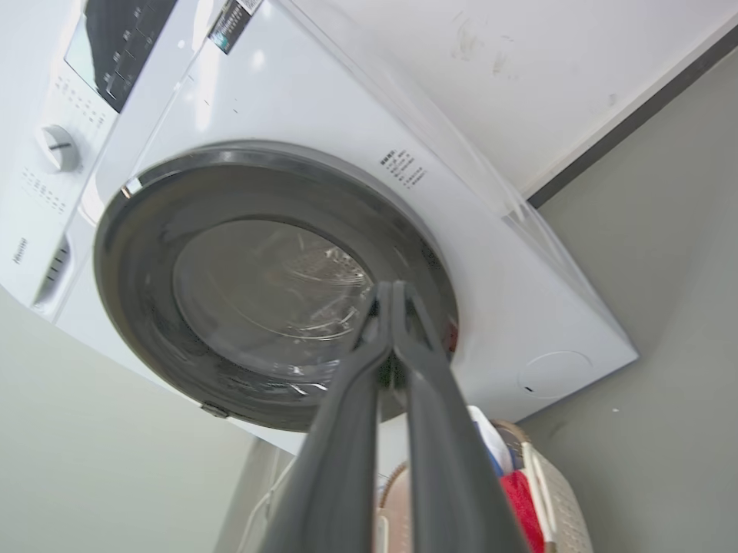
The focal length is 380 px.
Could you figure out which of the spot at pixel x=161, y=449 and the spot at pixel x=635, y=378 is farther away?
=> spot at pixel x=161, y=449
depth of the spot at pixel x=520, y=342
I need it in meters.
=> 0.552
Report the depth value at the spot at pixel x=79, y=369. I need it in meters.
=> 1.225
Looking at this photo, what's the depth of the spot at pixel x=736, y=67 (meters)?
=> 0.750
